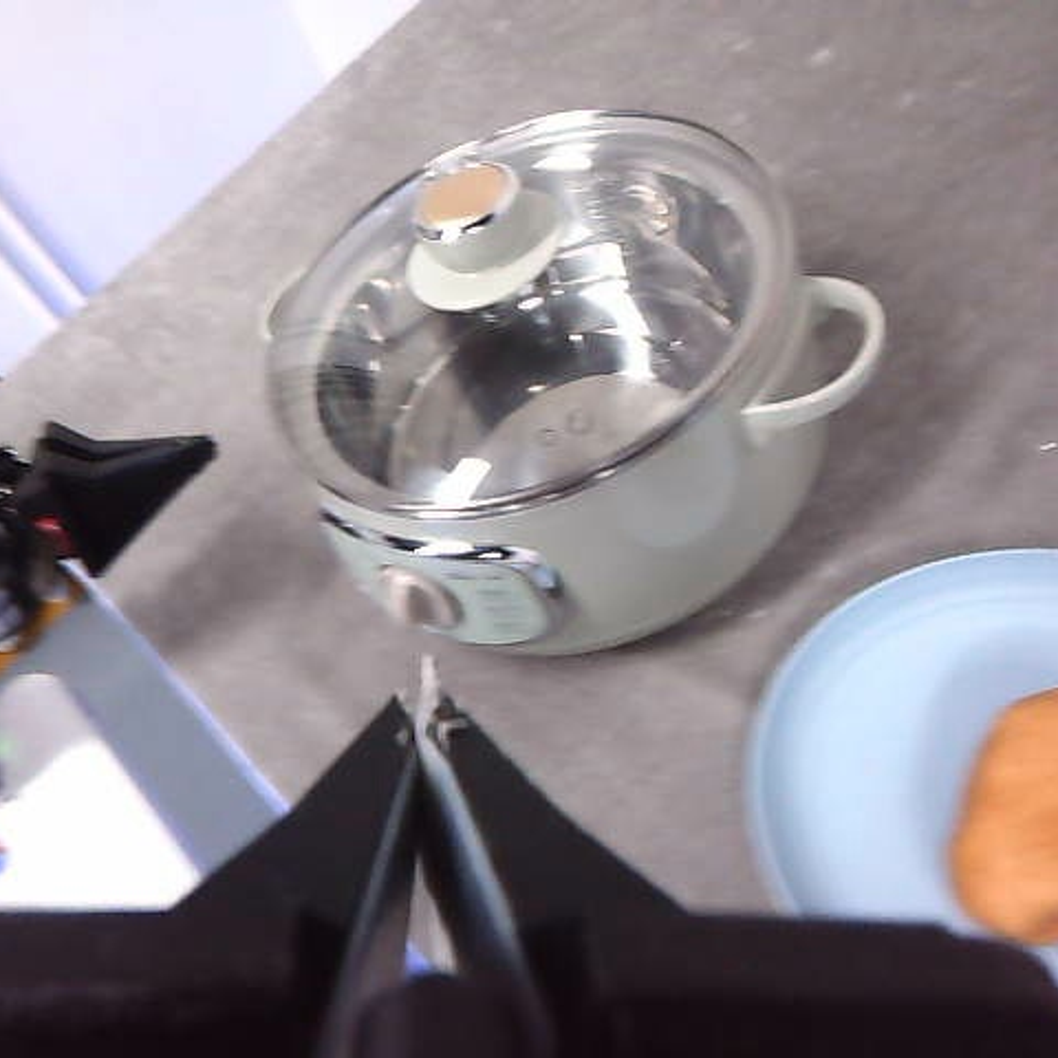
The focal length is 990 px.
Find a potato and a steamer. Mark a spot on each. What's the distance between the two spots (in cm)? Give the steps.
Potato: at (1039, 814), depth ≈ 32.2 cm
Steamer: at (583, 422), depth ≈ 54.1 cm
Offset in the image plane ≈ 18.7 cm
Depth offset = 54.1 - 32.2 = 21.9 cm
Straight-line distance = sqrt(offset in the image plane^2 + depth offset^2) = sqrt(18.7^2 + 21.9^2) = 28.8 cm
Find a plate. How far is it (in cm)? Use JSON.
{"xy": [847, 730], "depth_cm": 41.0}
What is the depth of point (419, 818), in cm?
11.4
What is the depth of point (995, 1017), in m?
0.054
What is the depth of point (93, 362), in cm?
79.9
